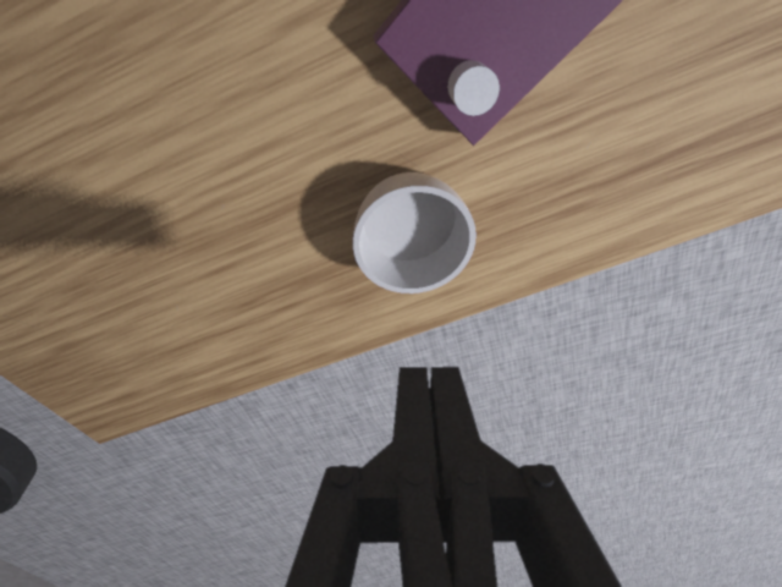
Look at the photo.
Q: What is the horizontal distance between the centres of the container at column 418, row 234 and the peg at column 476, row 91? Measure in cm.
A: 6.1
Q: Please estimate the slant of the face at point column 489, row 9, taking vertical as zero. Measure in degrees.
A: 90
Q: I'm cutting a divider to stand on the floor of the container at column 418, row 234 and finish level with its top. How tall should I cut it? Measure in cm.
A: 1.9
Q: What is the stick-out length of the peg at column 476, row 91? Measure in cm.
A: 1.1
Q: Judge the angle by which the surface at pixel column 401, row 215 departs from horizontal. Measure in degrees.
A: 0
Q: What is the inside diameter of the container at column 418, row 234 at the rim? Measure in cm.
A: 4.5
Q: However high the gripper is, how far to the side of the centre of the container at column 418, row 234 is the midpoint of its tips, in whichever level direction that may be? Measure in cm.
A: 0.8
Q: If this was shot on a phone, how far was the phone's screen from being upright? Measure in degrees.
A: 53
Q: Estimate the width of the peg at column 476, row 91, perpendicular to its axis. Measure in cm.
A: 1.4
